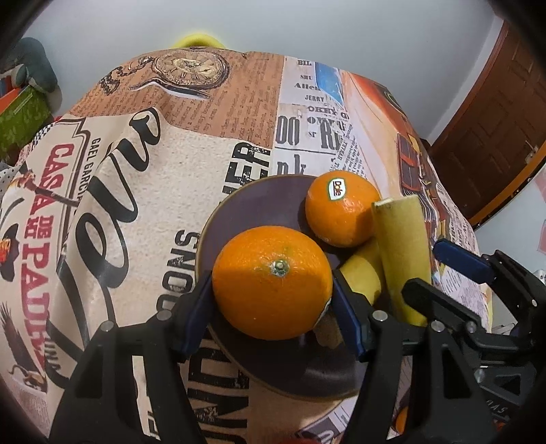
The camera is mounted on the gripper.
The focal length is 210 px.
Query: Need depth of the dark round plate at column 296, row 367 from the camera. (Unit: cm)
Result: 10.6 centimeters
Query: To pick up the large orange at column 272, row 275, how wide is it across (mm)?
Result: 57 millimeters
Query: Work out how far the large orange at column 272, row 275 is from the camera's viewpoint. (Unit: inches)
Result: 3.5 inches
